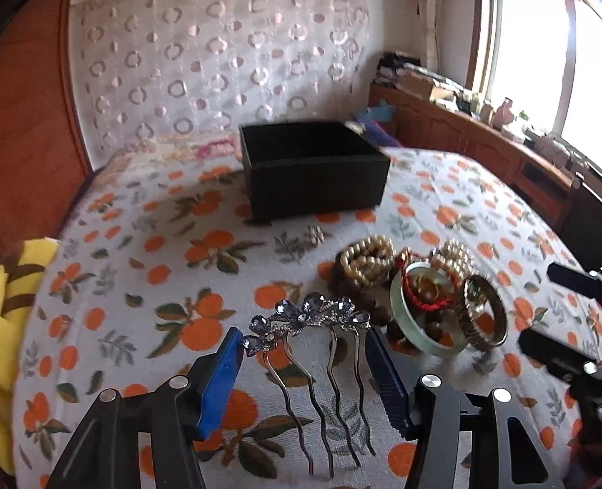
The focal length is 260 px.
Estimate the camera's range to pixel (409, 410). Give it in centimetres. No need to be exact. 6
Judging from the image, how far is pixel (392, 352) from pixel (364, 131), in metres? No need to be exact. 1.42
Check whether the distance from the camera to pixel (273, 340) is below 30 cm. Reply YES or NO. YES
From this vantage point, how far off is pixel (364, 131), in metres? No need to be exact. 1.30
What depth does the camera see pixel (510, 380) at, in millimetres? 116
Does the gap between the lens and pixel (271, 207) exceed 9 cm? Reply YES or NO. YES
